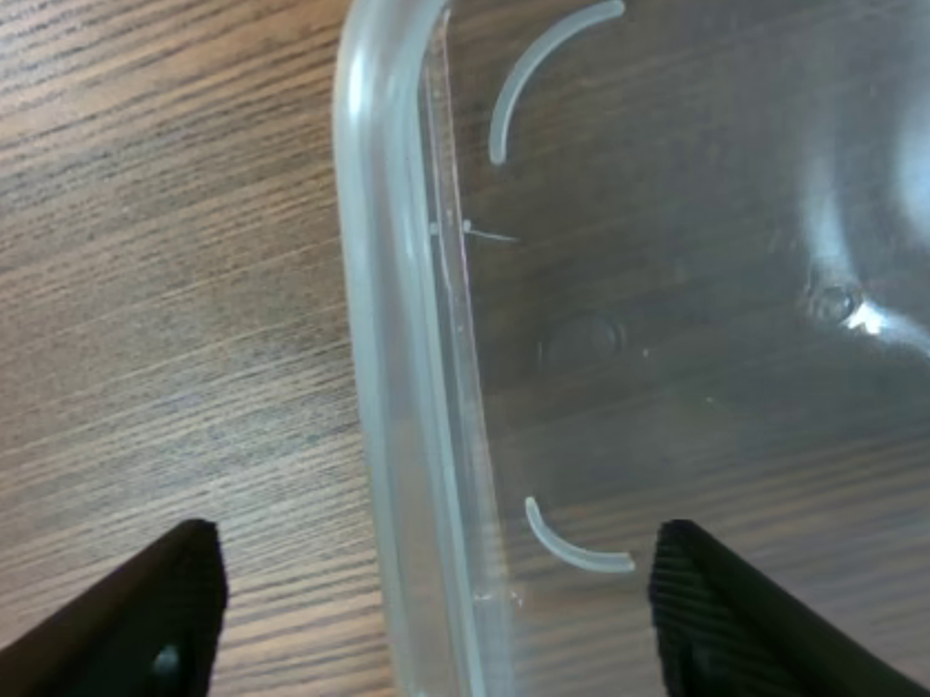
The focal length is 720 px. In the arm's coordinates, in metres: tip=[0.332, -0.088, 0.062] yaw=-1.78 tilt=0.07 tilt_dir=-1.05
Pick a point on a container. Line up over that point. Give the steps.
Container: at (746, 127)
Where the gripper would land: (426, 317)
Error right in the picture ≈ 0.068 m
Error up in the picture ≈ 0.042 m
Picture right, in the arm's axes = (cos(yaw), sin(yaw)) = (cos(-1.78), sin(-1.78)) = (-0.208, -0.978)
Picture up, in the arm's axes = (-sin(yaw), cos(yaw)) = (0.978, -0.208)
Move = error right × picture right + error up × picture up = 0.068 × (-0.208, -0.978) + 0.042 × (0.978, -0.208) = (0.027, -0.075) m
Target = tip + move = (0.332, -0.088) + (0.027, -0.075) = (0.359, -0.163) m
Length of the move = √(0.027² + (-0.075)²) = 0.080 m
Lined up already (within 0.02 m)? 0.080 ≥ 0.02, so no
